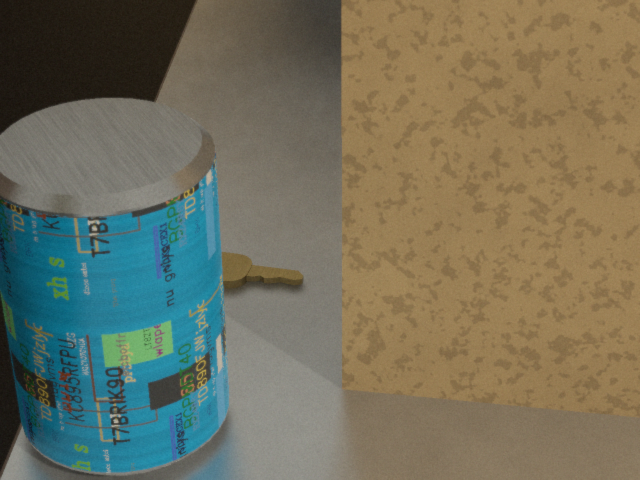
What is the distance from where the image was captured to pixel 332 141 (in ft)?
2.20

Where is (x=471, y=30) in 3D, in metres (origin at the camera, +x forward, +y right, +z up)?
(0.422, 0.047, 0.065)

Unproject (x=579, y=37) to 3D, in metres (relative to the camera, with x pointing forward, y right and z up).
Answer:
(0.417, 0.079, 0.062)

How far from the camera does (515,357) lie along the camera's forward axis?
48.4 cm

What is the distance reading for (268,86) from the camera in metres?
0.72

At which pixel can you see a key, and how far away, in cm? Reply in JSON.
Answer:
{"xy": [246, 271], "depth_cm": 56.5}

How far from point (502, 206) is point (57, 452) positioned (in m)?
0.17

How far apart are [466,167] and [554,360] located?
82mm

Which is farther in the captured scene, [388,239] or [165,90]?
[165,90]

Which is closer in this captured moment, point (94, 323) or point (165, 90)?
point (94, 323)

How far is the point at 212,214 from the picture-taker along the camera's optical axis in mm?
438

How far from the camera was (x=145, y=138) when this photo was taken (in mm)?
437

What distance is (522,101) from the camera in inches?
17.00

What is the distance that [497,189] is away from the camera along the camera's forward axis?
450 millimetres

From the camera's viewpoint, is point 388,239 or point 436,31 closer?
point 436,31

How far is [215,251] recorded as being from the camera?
0.45 m

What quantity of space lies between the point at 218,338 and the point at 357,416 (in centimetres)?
6.3
